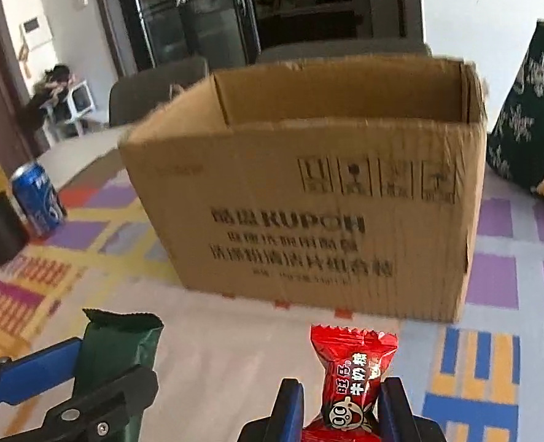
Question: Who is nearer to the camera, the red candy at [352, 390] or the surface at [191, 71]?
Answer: red candy at [352, 390]

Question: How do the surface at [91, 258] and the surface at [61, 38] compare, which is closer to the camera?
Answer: surface at [91, 258]

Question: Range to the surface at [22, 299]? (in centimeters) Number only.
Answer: 41.1

